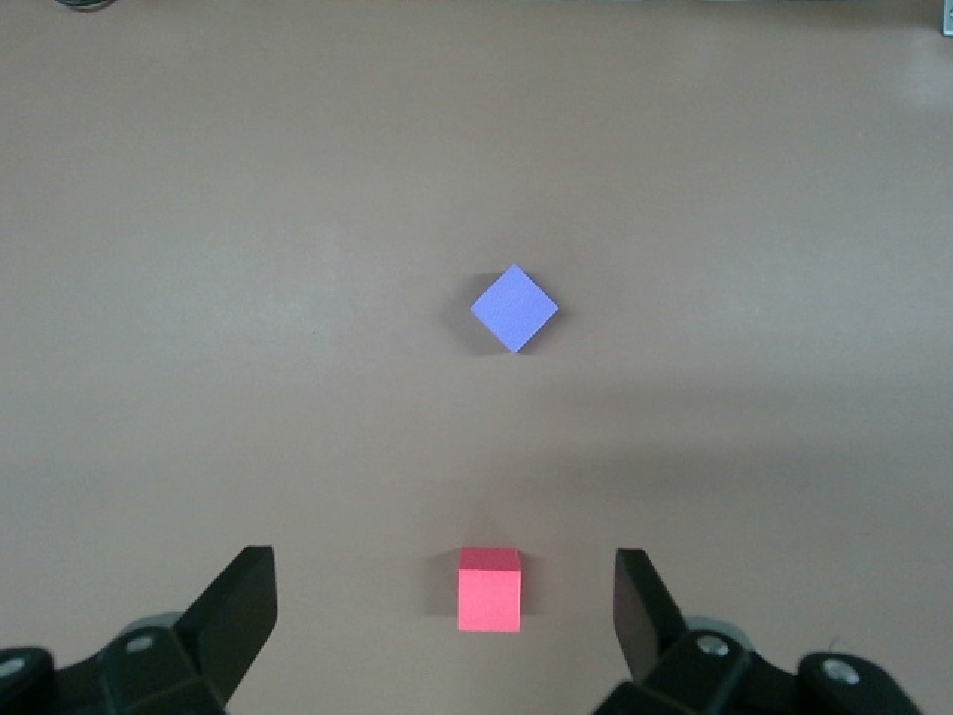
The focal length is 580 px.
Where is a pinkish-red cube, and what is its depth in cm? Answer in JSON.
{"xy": [492, 574], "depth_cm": 55.4}
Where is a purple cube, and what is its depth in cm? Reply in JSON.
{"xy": [514, 306], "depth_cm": 54.5}
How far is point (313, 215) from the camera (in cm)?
59.6
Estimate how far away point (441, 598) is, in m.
0.615
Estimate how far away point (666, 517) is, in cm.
61.3
